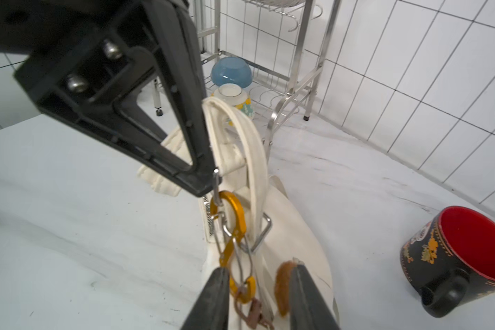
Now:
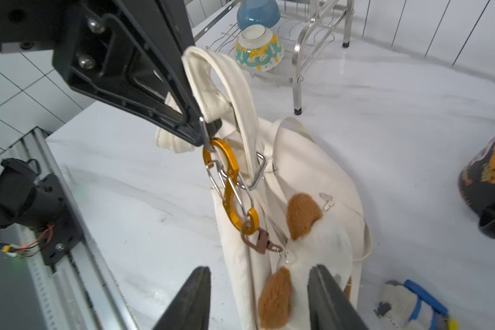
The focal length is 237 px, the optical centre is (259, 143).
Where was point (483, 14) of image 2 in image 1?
[411, 119]
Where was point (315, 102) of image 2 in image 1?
[280, 165]
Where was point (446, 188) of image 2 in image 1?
[391, 263]
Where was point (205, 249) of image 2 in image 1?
[147, 325]
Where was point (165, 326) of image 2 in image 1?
on the gripper
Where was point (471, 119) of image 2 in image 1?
[405, 200]
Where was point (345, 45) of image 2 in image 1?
[305, 118]
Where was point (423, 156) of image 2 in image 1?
[371, 230]
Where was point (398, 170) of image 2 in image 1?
[352, 242]
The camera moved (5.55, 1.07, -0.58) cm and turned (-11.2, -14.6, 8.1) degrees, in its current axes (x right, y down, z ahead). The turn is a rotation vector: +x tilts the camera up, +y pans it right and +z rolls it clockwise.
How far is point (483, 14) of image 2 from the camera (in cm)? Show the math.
In image 1: (411, 119)
Lens distortion: small, but non-square pixels can throw off triangulation
Depth ≈ 42.2 cm
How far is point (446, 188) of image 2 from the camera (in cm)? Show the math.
In image 1: (391, 263)
Lens distortion: small, but non-square pixels can throw off triangulation
Depth ≈ 36.4 cm
